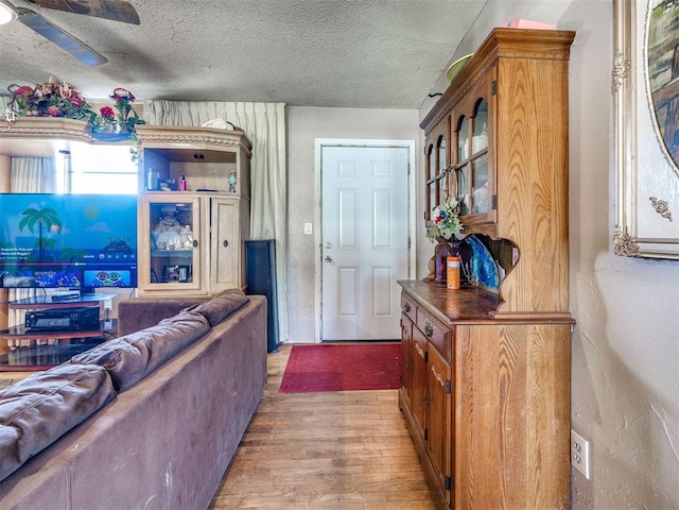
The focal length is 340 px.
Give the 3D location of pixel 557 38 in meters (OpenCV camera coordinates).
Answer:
(0.77, -0.76, 1.19)

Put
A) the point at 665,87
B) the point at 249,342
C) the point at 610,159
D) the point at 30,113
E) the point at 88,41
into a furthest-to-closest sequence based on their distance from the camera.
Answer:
the point at 30,113, the point at 88,41, the point at 249,342, the point at 610,159, the point at 665,87

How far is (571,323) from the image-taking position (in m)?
1.21

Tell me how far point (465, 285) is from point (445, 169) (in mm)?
684

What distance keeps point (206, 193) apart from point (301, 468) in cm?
228

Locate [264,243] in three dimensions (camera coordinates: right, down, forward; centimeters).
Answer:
(-71, -11, 321)

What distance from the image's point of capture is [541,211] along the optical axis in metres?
1.23

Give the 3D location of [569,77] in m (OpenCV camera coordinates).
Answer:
(0.83, -0.64, 1.22)

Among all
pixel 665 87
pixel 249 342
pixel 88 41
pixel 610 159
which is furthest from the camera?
pixel 88 41

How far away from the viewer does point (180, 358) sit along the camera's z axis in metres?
1.16

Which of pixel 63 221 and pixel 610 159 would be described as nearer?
pixel 610 159

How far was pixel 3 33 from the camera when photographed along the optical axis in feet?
7.22

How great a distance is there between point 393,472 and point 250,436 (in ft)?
2.65

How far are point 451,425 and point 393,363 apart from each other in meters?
1.79

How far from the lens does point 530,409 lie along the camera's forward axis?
1212 millimetres

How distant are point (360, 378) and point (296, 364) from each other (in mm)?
601

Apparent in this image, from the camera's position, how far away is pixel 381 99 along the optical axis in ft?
10.6

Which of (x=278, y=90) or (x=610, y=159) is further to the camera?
(x=278, y=90)

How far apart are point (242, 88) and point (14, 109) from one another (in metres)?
1.81

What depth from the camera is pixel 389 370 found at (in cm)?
282

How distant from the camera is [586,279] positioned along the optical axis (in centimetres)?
117

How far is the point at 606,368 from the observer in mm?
1083

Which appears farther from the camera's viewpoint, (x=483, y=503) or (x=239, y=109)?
(x=239, y=109)
